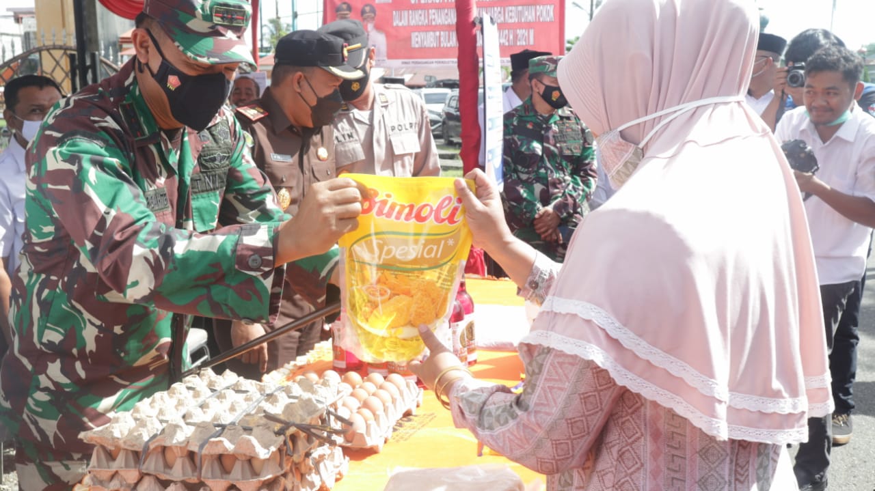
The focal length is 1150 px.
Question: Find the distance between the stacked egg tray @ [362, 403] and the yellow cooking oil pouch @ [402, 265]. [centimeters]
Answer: 39.9 centimeters.

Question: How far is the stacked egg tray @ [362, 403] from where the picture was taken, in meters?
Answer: 1.896 meters.

